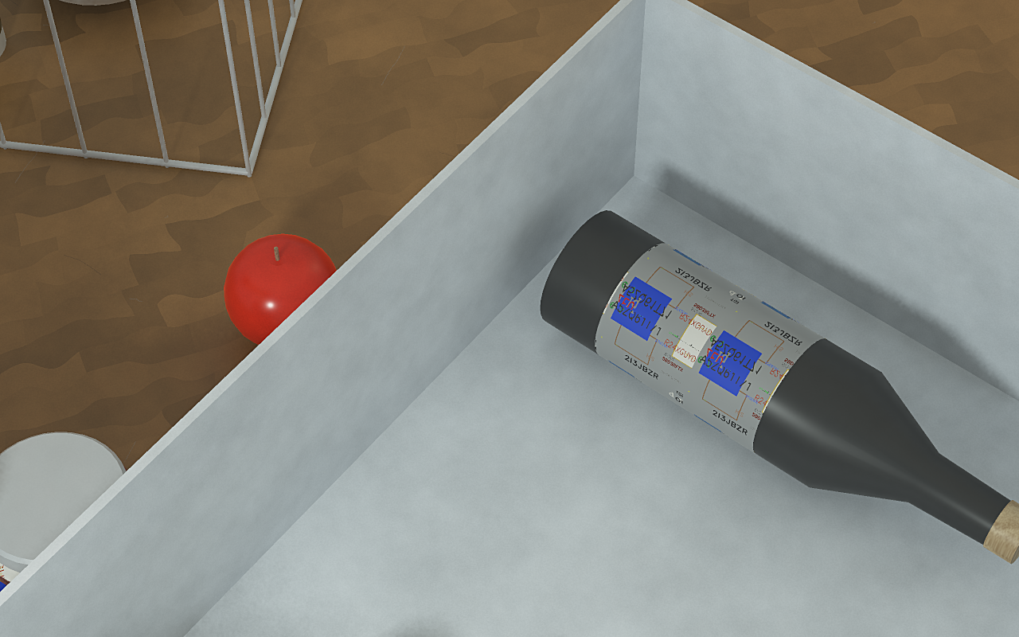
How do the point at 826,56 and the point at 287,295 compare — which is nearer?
the point at 287,295

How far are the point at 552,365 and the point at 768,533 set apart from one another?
16.6cm

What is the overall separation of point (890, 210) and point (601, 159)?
7.27 inches

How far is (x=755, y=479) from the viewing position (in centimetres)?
120.0

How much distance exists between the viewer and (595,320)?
3.939 ft

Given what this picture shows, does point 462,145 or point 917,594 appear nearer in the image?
point 917,594

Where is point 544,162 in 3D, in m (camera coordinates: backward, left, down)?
(-1.209, -0.020, -0.090)

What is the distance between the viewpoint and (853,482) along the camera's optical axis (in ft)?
3.776

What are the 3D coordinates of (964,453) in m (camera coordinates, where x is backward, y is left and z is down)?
(-1.210, -0.262, 0.078)

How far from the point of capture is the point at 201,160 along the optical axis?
134.7 centimetres

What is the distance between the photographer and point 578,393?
4.054ft

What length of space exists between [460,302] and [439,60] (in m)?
0.245

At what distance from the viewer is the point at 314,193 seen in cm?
133.0

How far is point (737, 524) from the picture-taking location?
3.881 feet

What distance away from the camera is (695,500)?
1192 millimetres

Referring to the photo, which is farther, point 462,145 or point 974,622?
point 462,145

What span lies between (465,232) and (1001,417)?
33.3 centimetres

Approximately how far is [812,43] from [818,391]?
343mm

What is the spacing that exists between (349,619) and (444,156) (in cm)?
33.6

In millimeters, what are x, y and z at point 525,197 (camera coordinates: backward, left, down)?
(-1213, -9, -70)

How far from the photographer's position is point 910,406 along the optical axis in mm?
1229
